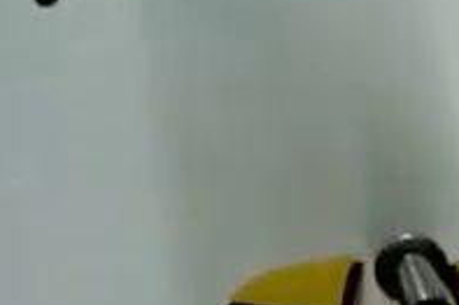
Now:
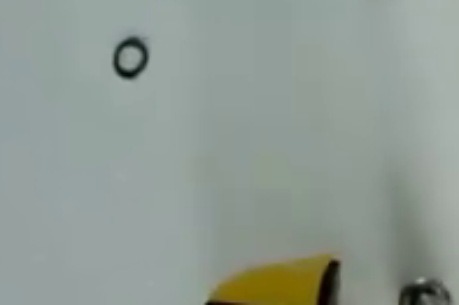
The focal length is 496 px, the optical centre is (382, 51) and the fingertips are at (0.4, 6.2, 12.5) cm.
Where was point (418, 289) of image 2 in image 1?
[401, 249]
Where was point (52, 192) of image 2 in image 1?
out of view
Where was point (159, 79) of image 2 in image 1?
[85, 3]
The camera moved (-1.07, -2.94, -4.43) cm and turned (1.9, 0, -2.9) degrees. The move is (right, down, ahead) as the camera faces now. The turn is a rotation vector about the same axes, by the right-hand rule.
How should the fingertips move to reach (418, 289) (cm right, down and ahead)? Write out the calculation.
In image 1: (401, 249)
Lens distortion: large, but it mostly cancels out here
With the camera's turn undone = (401, 249) rotated by (-1.9, 0, 2.9) degrees = (391, 269)
Disparity in x = 391 − 418 = -27 px
Pixels from centre = 391 − 382 = 9 px
Depth = (focal length × move right − pixels from centre × move ahead) ÷ disparity = (496 × (-1.07) − 9 × (-4.43)) ÷ (-27) = (-530.72 − (-39.87)) ÷ (-27) = -490.85 ÷ (-27) = 18.2 cm
Right of the camera ≈ 1.4 cm
Down from the camera ≈ 9.6 cm
From the fingertips = (right, down, depth) − fingertips = (1.4, 9.6, 18.2) − (0.4, 6.2, 12.5) = (1.0, 3.4, 5.7) cm
Between the fingers? no
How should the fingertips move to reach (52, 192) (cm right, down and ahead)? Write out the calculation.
In image 1: out of view, so can't triangulate
Depth ≈ 17.9 cm
Right of the camera ≈ -14.7 cm
Down from the camera ≈ 6.3 cm
From the fingertips = (right, down, depth) − fingertips = (-14.7, 6.3, 17.9) − (0.4, 6.2, 12.5) = (-15.1, 0.1, 5.4) cm
Between the fingers? no
